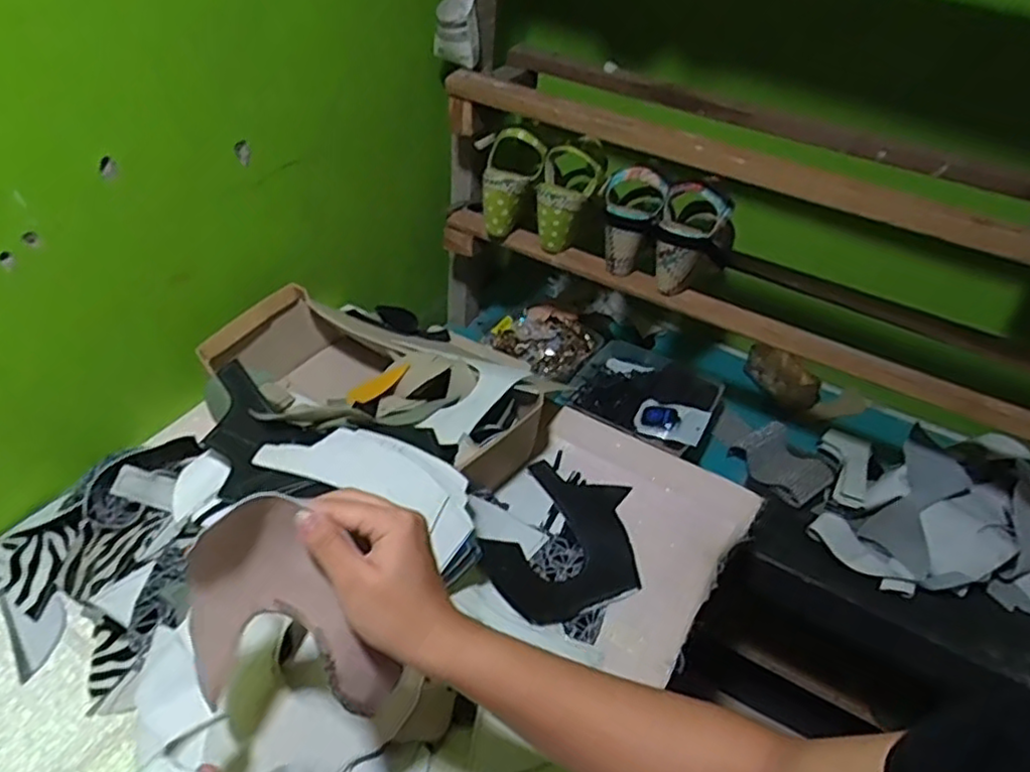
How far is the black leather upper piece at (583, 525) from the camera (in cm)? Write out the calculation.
Opposite edges: (544, 460), (544, 626)
Physical size ≈ 17.1 cm
Size in pixels = 626 - 460 = 166 px
Focal length ≈ 680 px
Depth = focal length × physical size / size in pixels = 680 × 17.1 / 166 = 70.0 cm
